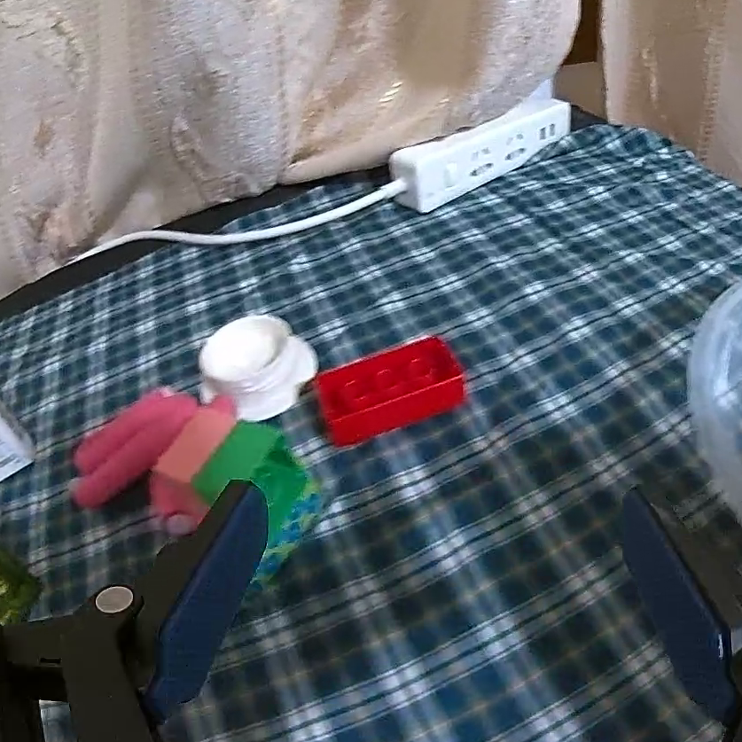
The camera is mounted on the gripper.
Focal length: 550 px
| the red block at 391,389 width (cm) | 4 |
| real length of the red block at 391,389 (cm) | 7 |
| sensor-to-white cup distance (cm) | 26 |
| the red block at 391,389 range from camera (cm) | 24 |
